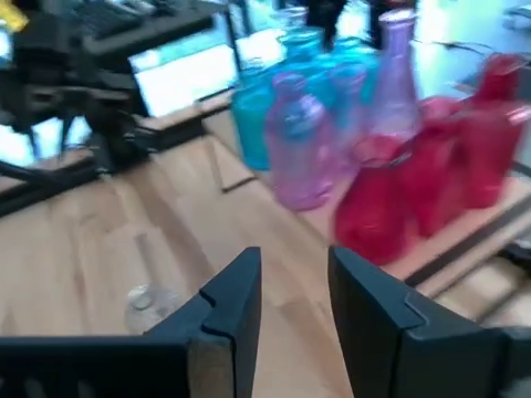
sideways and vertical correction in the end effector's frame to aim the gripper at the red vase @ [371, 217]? 0.078 m right, 0.059 m down
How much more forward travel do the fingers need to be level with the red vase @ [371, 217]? 0.173 m
